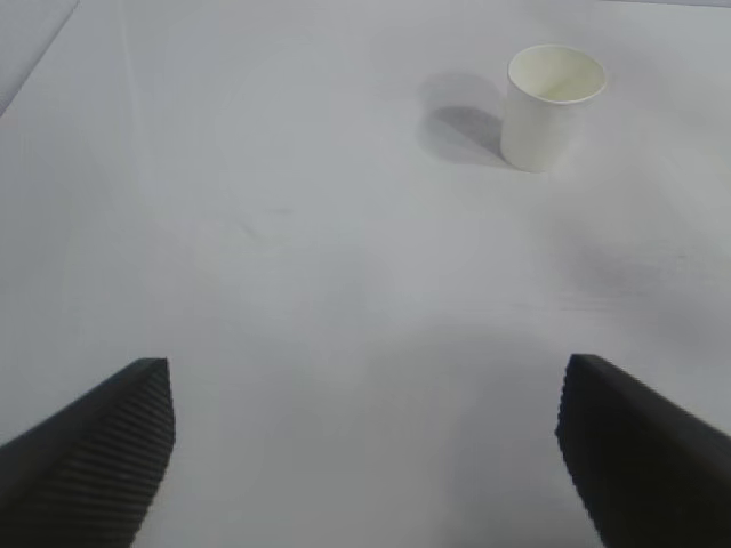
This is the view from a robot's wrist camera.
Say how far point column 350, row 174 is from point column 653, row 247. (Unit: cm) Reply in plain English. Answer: Approximately 25.0 cm.
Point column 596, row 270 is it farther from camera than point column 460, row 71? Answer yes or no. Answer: No.
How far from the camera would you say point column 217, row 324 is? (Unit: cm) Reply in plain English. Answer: Depth: 41.2 cm.
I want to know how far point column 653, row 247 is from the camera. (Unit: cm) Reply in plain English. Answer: About 46.1 cm from the camera.
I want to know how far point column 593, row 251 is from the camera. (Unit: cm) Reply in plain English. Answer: Somewhere near 45.7 cm.
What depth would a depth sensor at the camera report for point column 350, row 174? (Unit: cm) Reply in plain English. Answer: Somewhere near 50.3 cm.
